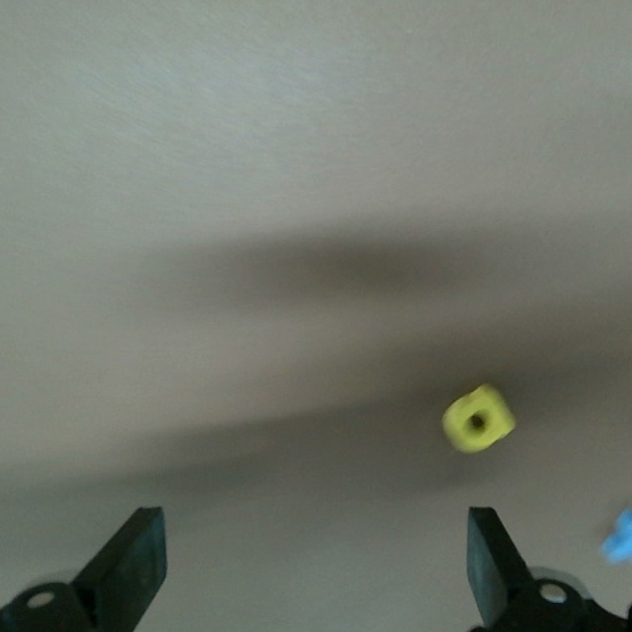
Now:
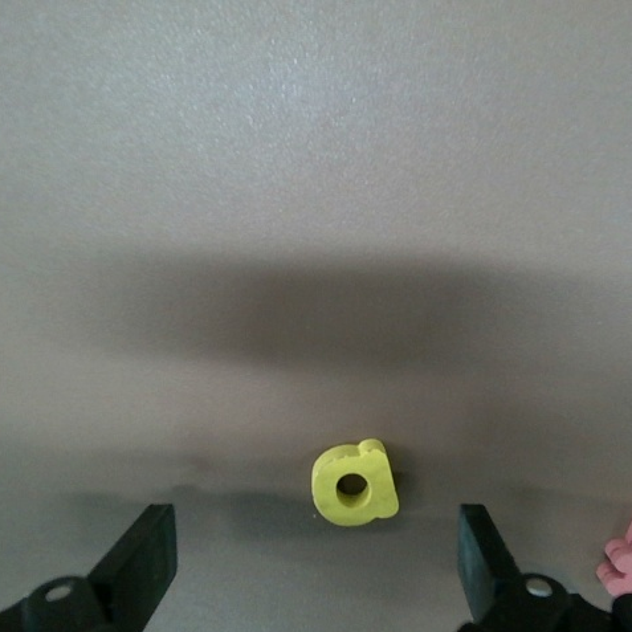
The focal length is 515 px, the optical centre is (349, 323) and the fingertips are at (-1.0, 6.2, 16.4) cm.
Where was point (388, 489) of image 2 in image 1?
[503, 415]
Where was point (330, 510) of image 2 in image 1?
[466, 442]
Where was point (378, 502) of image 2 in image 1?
[498, 427]
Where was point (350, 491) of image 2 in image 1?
[477, 424]
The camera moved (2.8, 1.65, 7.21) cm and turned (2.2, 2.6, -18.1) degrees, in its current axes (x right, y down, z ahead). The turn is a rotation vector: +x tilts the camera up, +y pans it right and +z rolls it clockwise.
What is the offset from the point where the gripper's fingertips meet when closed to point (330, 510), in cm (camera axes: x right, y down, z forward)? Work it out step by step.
In image 1: (466, 442)
Lens distortion: small
Corrected for the turn = (466, 442) rotated by (-2.2, -2.6, 18.1) degrees = (397, 489)
Parallax in x = 397 − 330 = 67 px
Pixels from centre = 397 − 349 = 48 px
Depth = (focal length × move right − pixels from centre × move ahead) / parallax = (515 × 2.8 − 48 × 7.21) / 67 = (1442 − 346.08) / 67 = 1095.92 / 67 = 16.4 cm
Right of the camera = (x − centre x) × depth / focal length = (330 − 349) × 16.4 / 515 = -0.6 cm
Down from the camera = (y − centre y) × depth / focal length = (510 − 323) × 16.4 / 515 = 6.0 cm
From the fingertips = (right, down, depth) − fingertips = (-0.6, 6.0, 16.4) − (-1.0, 6.2, 16.4) = (0.4, -0.2, 0.0) cm
Between the fingers? yes
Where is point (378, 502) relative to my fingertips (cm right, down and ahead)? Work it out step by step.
In image 1: (498, 427)
Lens distortion: small
Corrected for the turn = (498, 427) rotated by (-2.2, -2.6, 18.1) degrees = (432, 484)
Parallax in x = 432 − 378 = 54 px
Pixels from centre = 432 − 349 = 83 px
Depth = (focal length × move right − pixels from centre × move ahead) / parallax = (515 × 2.8 − 83 × 7.21) / 54 = (1442 − 598.43) / 54 = 843.57 / 54 = 15.6 cm
Right of the camera = (x − centre x) × depth / focal length = (378 − 349) × 15.6 / 515 = 0.9 cm
Down from the camera = (y − centre y) × depth / focal length = (502 − 323) × 15.6 / 515 = 5.4 cm
From the fingertips = (right, down, depth) − fingertips = (0.9, 5.4, 15.6) − (-1.0, 6.2, 16.4) = (1.9, -0.8, -0.8) cm
Between the fingers? yes
